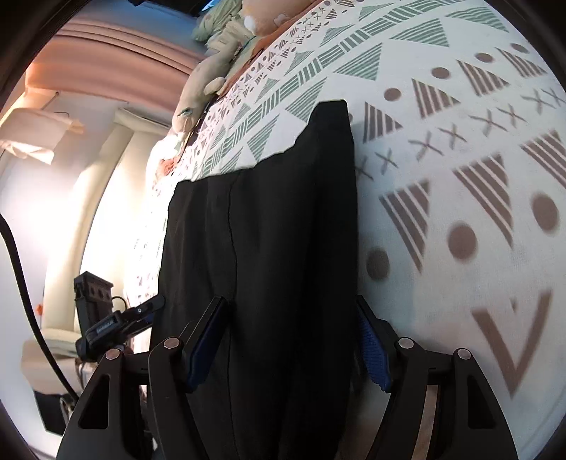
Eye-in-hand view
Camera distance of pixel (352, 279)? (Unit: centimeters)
~10 centimetres

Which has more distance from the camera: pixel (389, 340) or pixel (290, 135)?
pixel (290, 135)

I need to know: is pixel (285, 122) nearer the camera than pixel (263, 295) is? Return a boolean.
false

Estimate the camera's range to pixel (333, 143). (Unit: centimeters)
~12 centimetres

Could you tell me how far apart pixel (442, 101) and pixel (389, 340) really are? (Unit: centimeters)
~14 centimetres

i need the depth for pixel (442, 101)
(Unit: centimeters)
~9 centimetres

